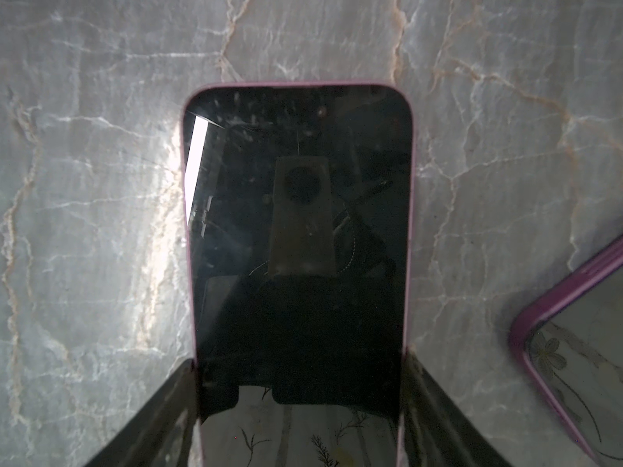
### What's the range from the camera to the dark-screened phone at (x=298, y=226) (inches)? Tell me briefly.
The dark-screened phone at (x=298, y=226) is at a depth of 3.5 in.

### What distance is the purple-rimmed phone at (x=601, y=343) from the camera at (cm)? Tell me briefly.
The camera sees the purple-rimmed phone at (x=601, y=343) at a depth of 9.9 cm.

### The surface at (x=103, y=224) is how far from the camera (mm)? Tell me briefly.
The surface at (x=103, y=224) sits 87 mm from the camera.

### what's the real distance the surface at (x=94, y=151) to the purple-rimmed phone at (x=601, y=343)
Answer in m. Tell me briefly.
The distance of the surface at (x=94, y=151) from the purple-rimmed phone at (x=601, y=343) is about 0.185 m.

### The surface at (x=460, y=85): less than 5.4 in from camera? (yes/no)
Yes

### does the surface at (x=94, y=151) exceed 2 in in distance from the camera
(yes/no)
Yes

